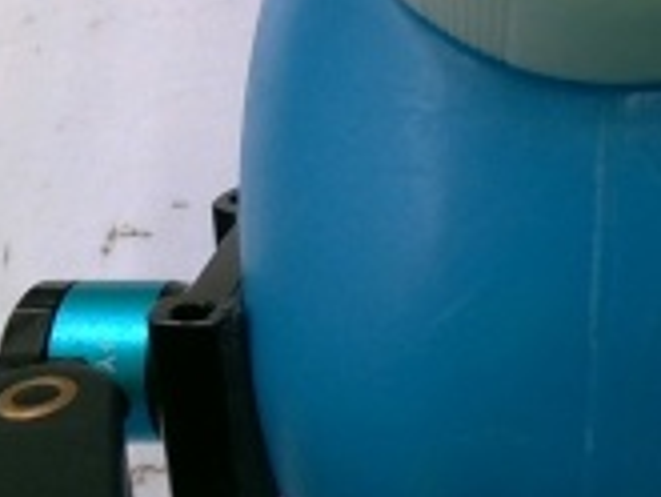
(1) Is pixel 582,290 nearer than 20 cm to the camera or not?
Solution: yes
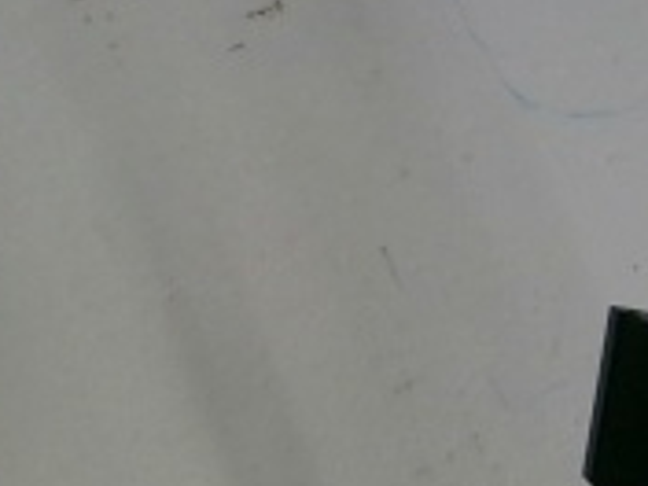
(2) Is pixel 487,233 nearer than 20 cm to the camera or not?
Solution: no
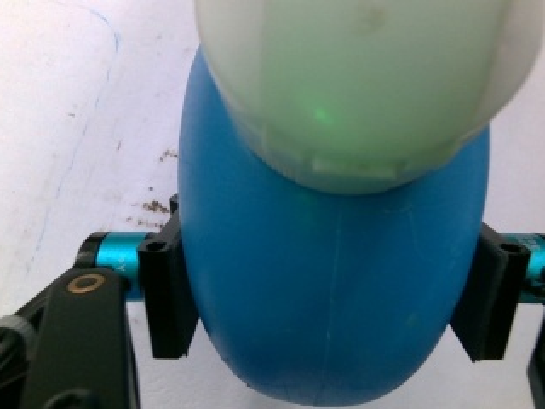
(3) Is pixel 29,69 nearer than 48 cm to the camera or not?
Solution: yes
